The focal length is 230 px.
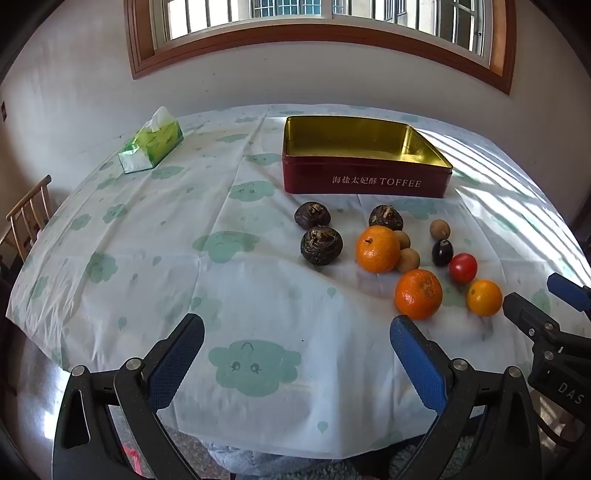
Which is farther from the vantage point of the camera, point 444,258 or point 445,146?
point 445,146

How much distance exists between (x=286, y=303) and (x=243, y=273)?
0.161ft

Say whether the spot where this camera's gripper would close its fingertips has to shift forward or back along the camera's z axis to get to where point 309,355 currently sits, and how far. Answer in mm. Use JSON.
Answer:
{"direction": "forward", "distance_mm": 23}

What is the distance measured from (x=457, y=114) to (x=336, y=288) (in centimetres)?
92.2

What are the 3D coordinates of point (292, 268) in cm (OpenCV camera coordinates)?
(-0.4, 1.7, 20.0)

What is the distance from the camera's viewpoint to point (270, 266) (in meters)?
0.20

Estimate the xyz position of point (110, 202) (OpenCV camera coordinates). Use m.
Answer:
(-0.338, -0.086, 0.303)

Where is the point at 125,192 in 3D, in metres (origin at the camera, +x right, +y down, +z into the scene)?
(-0.311, -0.104, 0.316)

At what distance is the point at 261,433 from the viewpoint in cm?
11.7

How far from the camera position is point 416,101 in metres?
0.61

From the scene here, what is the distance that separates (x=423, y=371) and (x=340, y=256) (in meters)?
0.15

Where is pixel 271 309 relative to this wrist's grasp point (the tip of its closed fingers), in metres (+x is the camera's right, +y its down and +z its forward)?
(-0.020, 0.014, 0.048)

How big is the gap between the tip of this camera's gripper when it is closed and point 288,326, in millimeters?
46

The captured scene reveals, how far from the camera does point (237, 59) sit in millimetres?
557

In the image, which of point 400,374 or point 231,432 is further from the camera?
point 400,374

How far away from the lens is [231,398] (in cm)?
13.3

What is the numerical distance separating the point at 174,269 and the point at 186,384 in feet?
0.38

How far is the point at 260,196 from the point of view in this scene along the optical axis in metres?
0.28

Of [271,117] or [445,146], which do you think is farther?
[271,117]

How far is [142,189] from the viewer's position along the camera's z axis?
31.4 centimetres

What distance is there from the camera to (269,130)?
1.435 feet

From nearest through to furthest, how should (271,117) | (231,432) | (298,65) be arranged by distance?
1. (231,432)
2. (271,117)
3. (298,65)

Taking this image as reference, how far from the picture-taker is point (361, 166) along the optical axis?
249 mm

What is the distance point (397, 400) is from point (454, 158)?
0.48 m

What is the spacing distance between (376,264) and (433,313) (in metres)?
0.06

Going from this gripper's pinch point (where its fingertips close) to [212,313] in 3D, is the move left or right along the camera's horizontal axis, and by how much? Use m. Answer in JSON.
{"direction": "left", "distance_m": 0.070}

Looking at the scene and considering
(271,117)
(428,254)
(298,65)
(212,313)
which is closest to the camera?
(212,313)
